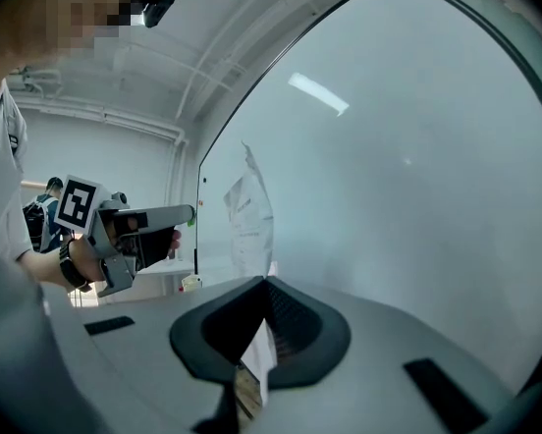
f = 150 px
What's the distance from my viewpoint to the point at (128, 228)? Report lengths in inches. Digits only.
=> 5.6
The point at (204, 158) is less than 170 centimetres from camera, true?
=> Yes
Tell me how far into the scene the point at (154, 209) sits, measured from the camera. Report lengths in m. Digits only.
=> 0.158
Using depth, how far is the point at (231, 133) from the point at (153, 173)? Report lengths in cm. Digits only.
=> 227.4
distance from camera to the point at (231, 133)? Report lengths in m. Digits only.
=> 0.465
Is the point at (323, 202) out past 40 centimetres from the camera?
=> No
